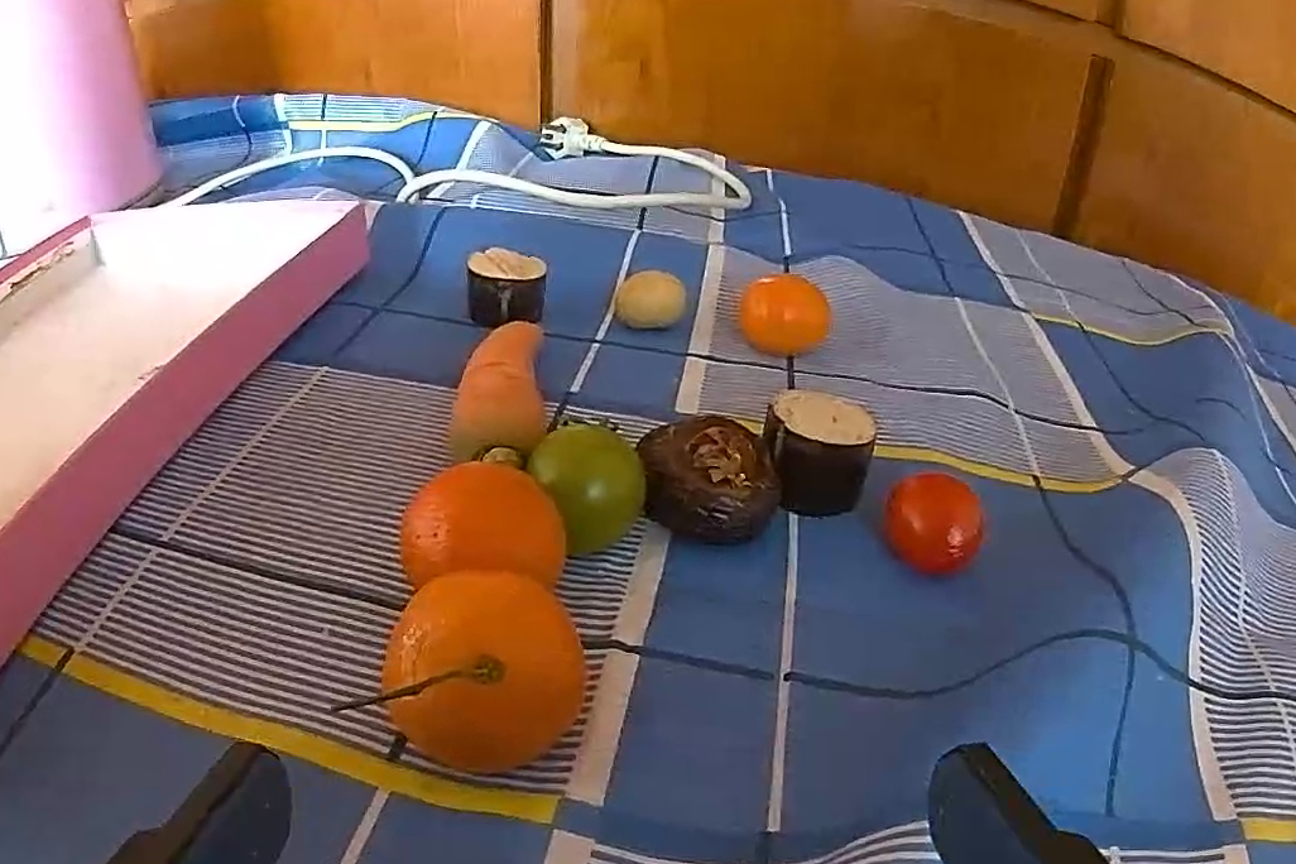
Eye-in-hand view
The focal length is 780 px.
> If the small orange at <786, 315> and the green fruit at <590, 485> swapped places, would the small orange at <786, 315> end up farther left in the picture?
Yes
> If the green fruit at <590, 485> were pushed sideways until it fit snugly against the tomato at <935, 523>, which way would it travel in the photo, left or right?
Right
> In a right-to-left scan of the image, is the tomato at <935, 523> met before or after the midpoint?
Before
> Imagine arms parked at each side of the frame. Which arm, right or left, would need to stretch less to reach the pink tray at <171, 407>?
Left
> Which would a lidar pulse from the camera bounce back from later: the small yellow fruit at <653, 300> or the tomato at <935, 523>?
The small yellow fruit
